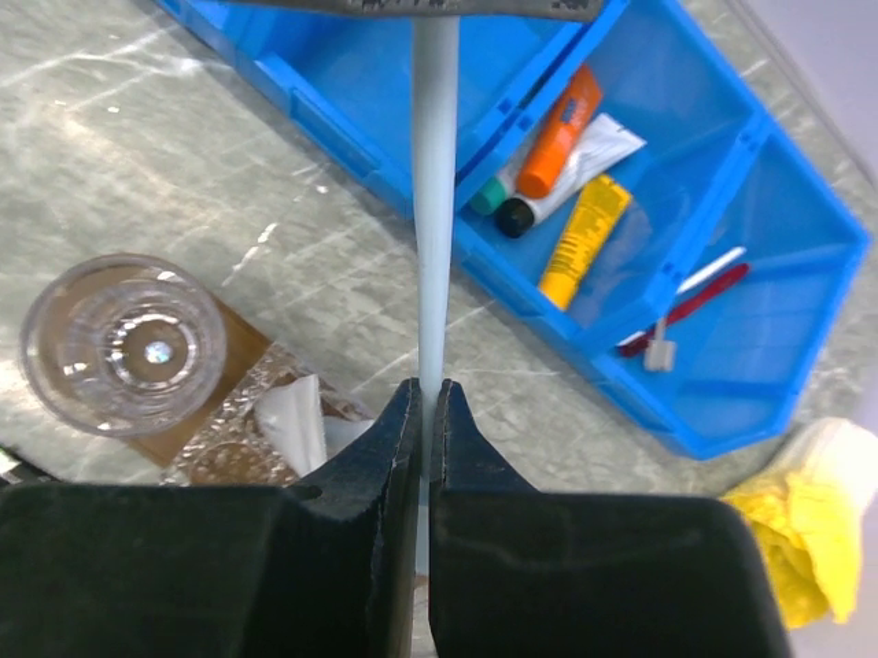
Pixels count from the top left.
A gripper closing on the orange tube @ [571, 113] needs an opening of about 3.0 cm.
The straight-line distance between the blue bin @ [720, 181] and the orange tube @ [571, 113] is 12.7 cm.
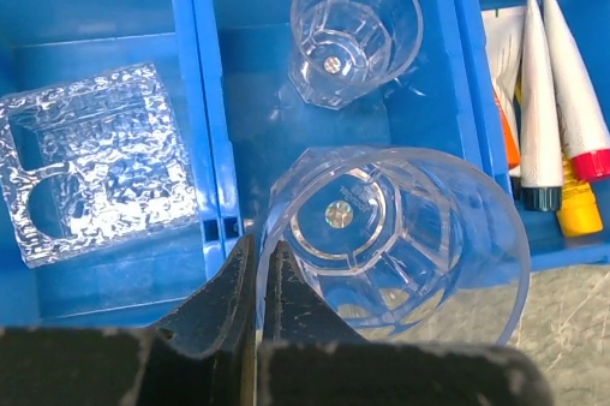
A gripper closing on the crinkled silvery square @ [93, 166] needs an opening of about 10.3 cm.
